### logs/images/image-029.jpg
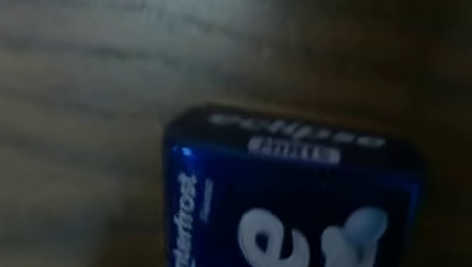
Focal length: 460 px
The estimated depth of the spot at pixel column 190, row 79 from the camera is 3.4 inches.
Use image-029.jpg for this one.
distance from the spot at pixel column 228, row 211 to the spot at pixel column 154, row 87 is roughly 1.1 inches
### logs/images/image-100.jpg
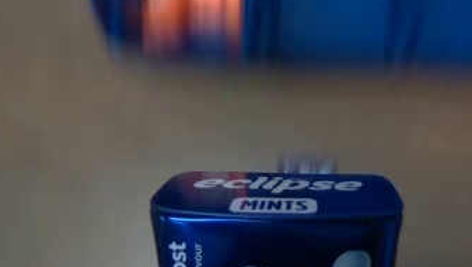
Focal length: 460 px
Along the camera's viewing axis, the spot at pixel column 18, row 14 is 15.1 inches out.
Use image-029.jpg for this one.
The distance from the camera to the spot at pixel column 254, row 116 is 3.3 inches.
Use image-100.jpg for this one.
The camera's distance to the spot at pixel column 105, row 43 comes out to 14.3 inches.
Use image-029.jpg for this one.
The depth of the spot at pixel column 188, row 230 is 3.0 inches.
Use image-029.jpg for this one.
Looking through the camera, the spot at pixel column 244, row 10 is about 3.2 inches away.
